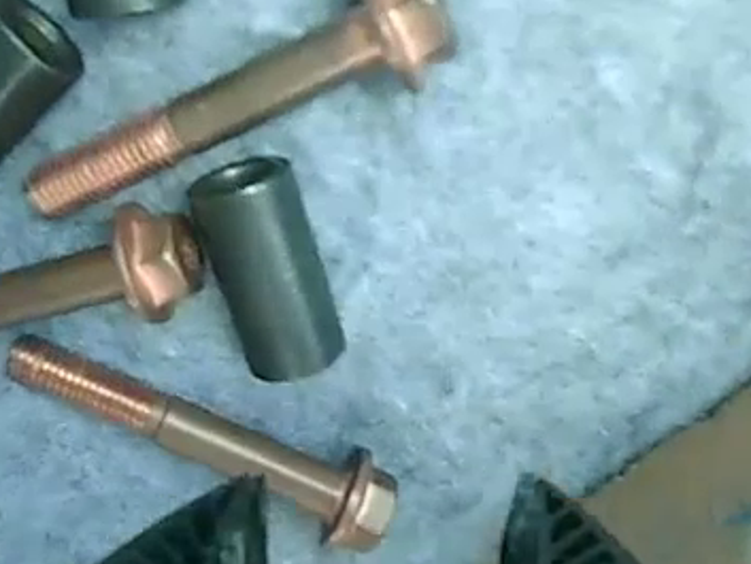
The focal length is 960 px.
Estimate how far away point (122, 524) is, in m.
0.20
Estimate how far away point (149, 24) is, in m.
0.15
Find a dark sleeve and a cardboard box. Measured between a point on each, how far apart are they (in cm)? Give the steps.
Dark sleeve: at (264, 267), depth ≈ 15.5 cm
Cardboard box: at (739, 456), depth ≈ 16.2 cm
Gap across the image ≈ 8.5 cm
Depth gap = 16.2 - 15.5 = 0.7 cm
Straight-line distance = √(gap across the image² + depth gap²) = √(8.5² + 0.7²) = 8.5 cm
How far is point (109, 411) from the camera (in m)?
0.17
